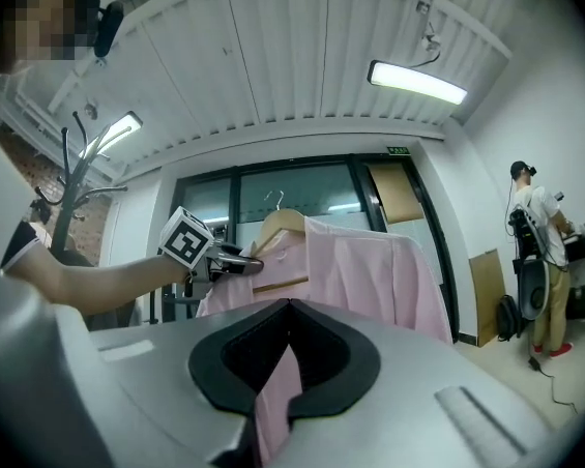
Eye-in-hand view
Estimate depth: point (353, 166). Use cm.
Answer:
~190.1 centimeters
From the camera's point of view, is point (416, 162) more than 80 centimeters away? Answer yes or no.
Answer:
yes
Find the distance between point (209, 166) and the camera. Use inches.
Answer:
~74.4 inches
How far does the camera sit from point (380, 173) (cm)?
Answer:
~184.3 centimeters
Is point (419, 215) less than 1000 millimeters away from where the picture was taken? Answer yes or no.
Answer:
no
